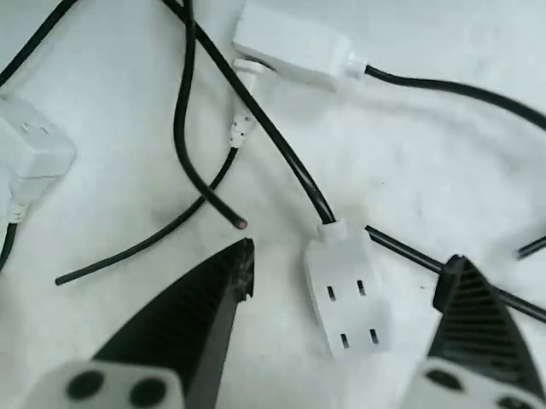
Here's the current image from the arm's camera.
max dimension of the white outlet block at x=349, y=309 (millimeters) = 58
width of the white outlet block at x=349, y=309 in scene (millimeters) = 31
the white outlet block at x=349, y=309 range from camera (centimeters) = 16.4
